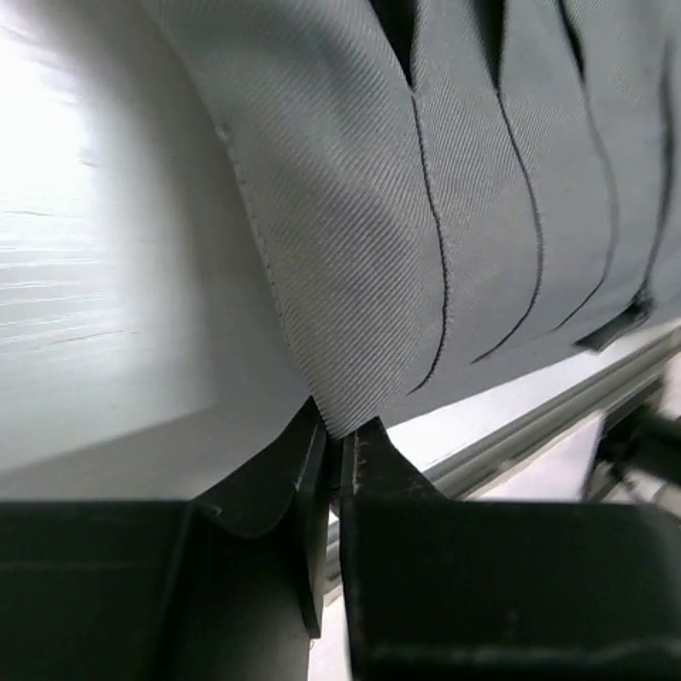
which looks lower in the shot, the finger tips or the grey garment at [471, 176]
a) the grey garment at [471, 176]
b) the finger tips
b)
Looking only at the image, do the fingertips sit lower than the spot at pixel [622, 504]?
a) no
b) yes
a)
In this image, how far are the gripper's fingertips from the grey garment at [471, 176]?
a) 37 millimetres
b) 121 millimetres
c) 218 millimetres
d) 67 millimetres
d)
